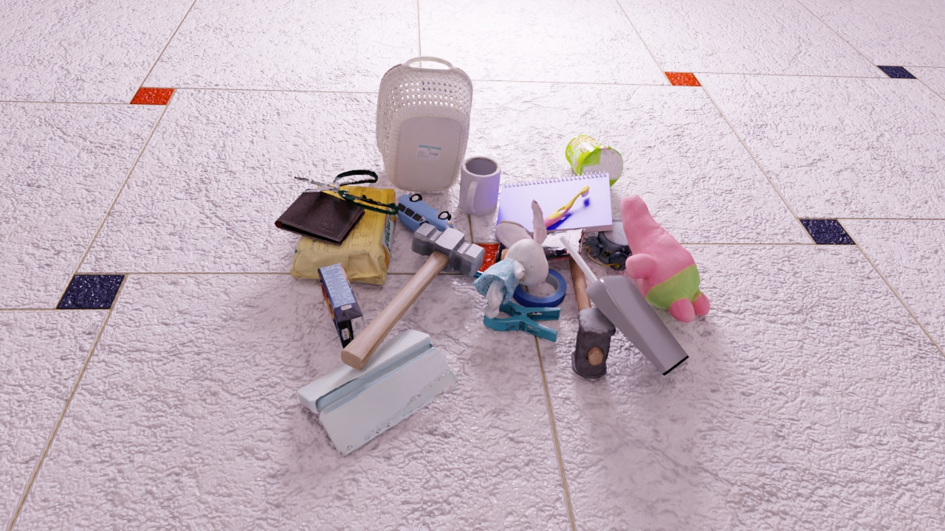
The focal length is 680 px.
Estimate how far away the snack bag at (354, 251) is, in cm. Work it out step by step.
Edges: (293, 255), (390, 255)
Actual size across the line of sight ≈ 17.0 cm
Size in the image = 390 − 293 = 97 px
Depth = focal length × actual size ÷ size in the image = 680 × 17.0 ÷ 97 = 119.2 cm
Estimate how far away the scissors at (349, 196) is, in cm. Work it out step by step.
Edges: (296, 176), (389, 214)
Actual size across the line of sight ≈ 17.7 cm
Size in the image = √((389 − 296)² + (214 − 176)²) = 100 px
Depth = focal length × actual size ÷ size in the image = 680 × 17.7 ÷ 100 = 120.4 cm
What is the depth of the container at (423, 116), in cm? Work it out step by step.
Edges: (422, 56), (423, 193)
Actual size across the line of sight ≈ 26.3 cm
Size in the image = √((423 − 422)² + (193 − 56)²) = 137 px
Depth = focal length × actual size ÷ size in the image = 680 × 26.3 ÷ 137 = 130.5 cm
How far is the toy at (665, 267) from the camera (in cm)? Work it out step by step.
Edges: (621, 201), (705, 315)
Actual size across the line of sight ≈ 23.5 cm
Size in the image = √((705 − 621)² + (315 − 201)²) = 142 px
Depth = focal length × actual size ÷ size in the image = 680 × 23.5 ÷ 142 = 112.5 cm
